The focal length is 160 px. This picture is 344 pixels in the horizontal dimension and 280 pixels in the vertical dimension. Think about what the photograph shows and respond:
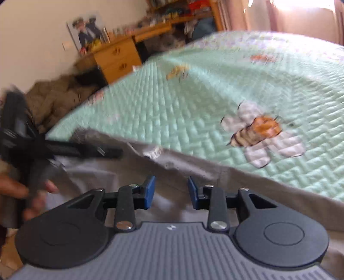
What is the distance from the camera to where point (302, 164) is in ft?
0.480

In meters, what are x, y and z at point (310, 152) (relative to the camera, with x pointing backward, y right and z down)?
(-0.152, 0.181, 0.017)

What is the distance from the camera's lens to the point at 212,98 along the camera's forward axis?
0.301 metres

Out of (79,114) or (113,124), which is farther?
(79,114)

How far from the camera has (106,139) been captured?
11.16 inches

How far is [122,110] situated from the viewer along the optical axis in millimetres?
394

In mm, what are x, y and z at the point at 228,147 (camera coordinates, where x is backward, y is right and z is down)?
(-205, 75, 10)

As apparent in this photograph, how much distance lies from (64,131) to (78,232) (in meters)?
0.485

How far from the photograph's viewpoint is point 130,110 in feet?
1.241

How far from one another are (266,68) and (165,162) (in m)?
0.388

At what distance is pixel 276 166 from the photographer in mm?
160

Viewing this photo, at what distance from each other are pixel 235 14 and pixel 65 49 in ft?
6.857

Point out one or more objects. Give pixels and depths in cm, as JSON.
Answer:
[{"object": "brown jacket", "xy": [56, 99], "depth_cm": 91.7}]

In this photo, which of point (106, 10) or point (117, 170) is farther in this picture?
point (106, 10)

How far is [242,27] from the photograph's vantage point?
154.8 cm

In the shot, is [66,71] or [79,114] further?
[66,71]

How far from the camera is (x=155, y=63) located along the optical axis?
2.136 ft

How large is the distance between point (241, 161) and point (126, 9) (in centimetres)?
240.7
